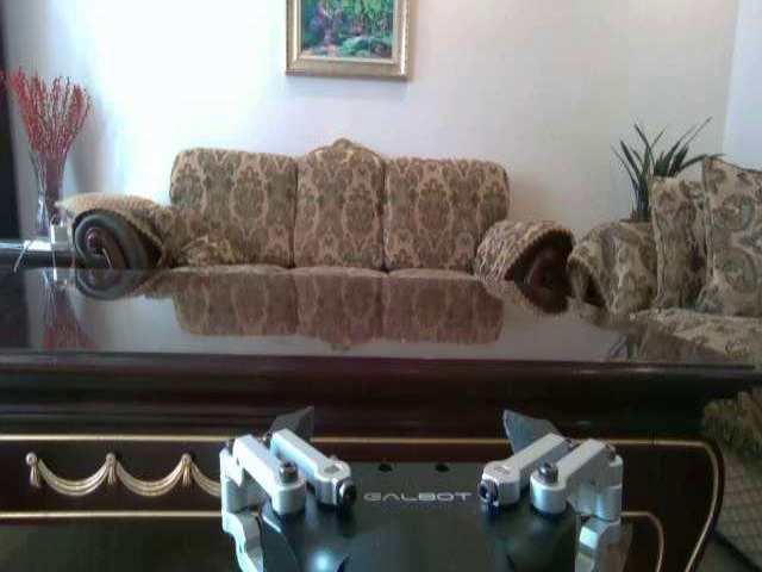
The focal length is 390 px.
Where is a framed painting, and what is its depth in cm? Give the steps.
Location: (355, 38)
Edge pixels: (287, 39), (407, 39)
Size in the image = 407 - 287 = 120 px
True size ≈ 79.1 cm
Depth = focal length × true size / size in the image = 390 × 79.1 / 120 = 257.1 cm
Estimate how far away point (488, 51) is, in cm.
259.5
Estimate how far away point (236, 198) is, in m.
2.308
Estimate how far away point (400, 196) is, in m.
2.338
